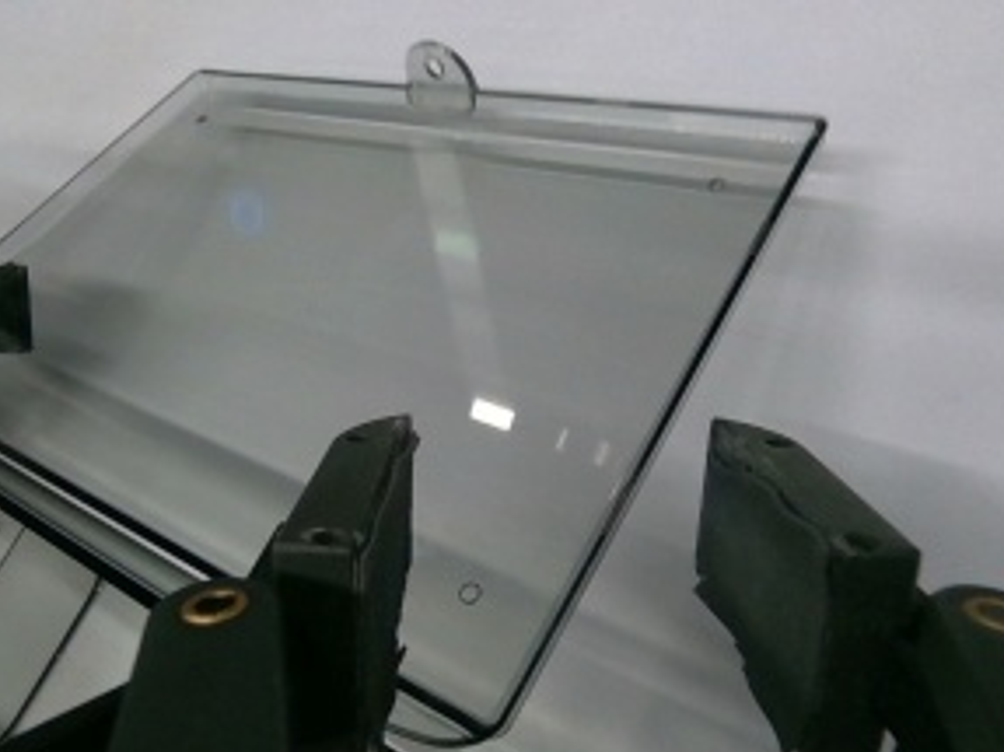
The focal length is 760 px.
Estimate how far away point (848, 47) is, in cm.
16.3
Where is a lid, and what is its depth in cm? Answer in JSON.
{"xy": [337, 253], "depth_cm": 19.7}
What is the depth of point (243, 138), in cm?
23.6
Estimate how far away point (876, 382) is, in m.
0.131
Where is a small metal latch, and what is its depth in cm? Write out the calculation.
Pixel: (439, 78)
Edges: (442, 47), (442, 113)
Apparent span = 113 - 47 = 66 px
True span: about 1.8 cm
Distance = focal length * true span / apparent span = 760 * 1.8 / 66 = 20.7 cm
